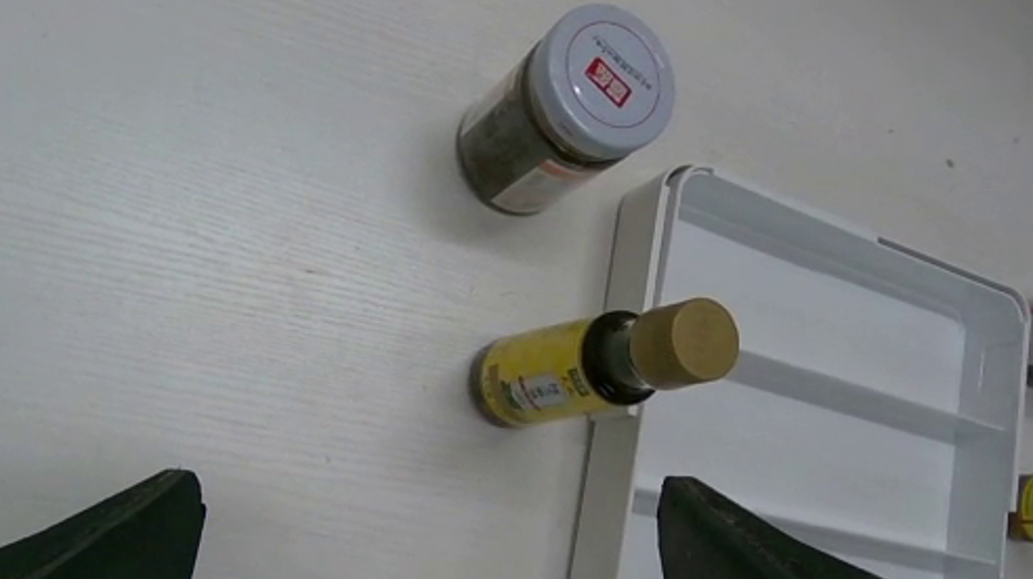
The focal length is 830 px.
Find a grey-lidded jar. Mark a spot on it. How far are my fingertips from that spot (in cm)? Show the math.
Where the fingertips would meet: pixel (424, 493), depth ≈ 14.9 cm
Grey-lidded jar: pixel (588, 97), depth ≈ 32.7 cm
Forward = object depth - fingertip depth = 32.7 - 14.9 = 17.8 cm
Right of the fingertips ≈ 5.9 cm
Down from the fingertips ≈ -13.7 cm
Total distance = √(forward² + right² + down²) = √(17.8² + 5.9² + (-13.7)²) = 23.2 cm
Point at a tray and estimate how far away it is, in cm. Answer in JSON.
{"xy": [863, 422], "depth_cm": 48.9}
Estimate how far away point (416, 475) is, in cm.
38.7
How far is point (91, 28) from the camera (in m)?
0.348
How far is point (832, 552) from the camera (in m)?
0.474
